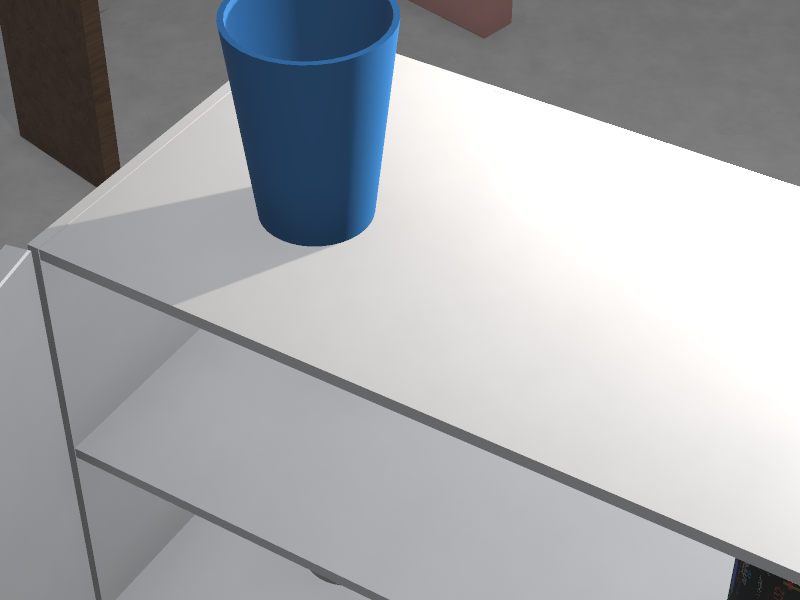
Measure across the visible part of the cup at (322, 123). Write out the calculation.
Actual size ≈ 6.6 cm
Edge pixels: (238, 123), (386, 123)
Apparent size = 386 - 238 = 148 px
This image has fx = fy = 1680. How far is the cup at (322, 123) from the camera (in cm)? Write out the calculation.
Depth = focal length × actual size / apparent size = 1680 × 6.6 / 148 = 74.9 cm
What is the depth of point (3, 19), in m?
2.694
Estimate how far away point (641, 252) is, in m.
0.780
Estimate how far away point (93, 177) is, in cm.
273.5
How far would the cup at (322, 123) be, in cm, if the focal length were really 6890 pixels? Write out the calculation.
Depth = focal length × actual size / apparent size = 6890 × 6.6 / 148 = 307.3 cm
